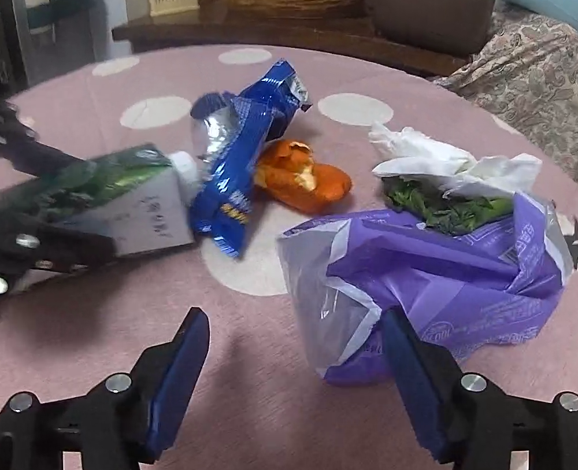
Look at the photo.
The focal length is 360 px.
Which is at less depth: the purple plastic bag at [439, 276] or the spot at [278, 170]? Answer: purple plastic bag at [439, 276]
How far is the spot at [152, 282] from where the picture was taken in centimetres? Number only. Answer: 17.3
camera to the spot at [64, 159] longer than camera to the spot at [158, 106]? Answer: No.
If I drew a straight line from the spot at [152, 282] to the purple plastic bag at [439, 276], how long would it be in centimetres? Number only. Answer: 13.6
